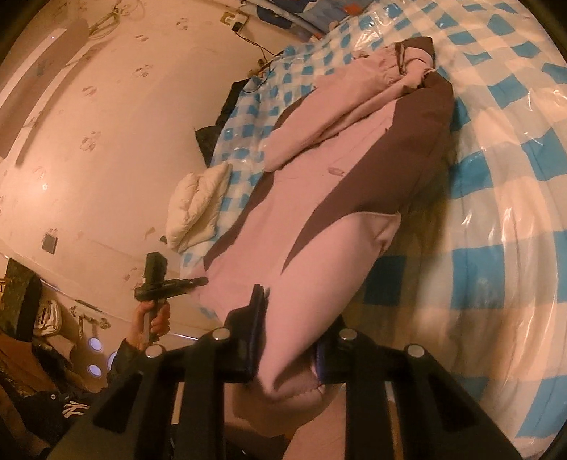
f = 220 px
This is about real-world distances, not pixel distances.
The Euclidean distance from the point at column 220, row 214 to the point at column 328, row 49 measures 767 millimeters.
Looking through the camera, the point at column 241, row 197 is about 750 millimeters away.
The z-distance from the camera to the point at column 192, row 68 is 1017 millimeters.
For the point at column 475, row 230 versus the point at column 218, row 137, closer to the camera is the point at column 475, row 230.
